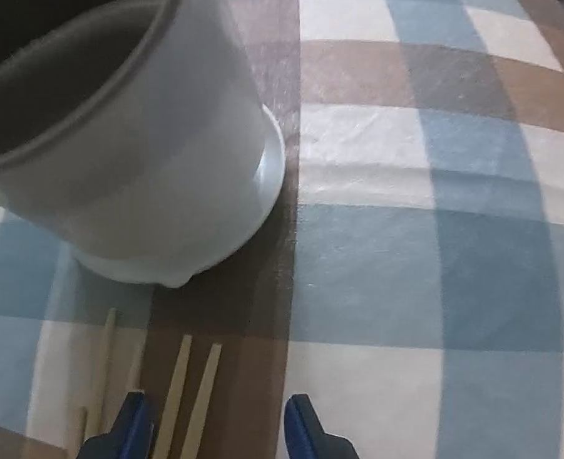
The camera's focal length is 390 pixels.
Measured from the camera, the closer of the surface at [496, 345] and the surface at [21, 263] is the surface at [496, 345].
Measured from the camera, the closer of the surface at [199, 310] and the surface at [152, 234] is the surface at [152, 234].
Seen from the camera, the surface at [514, 332] lies at a depth of 138 millimeters.
From the lens, the surface at [500, 357] is about 134 millimeters away.
The surface at [496, 345] lies at a distance from the surface at [514, 332] of about 12 millimeters.
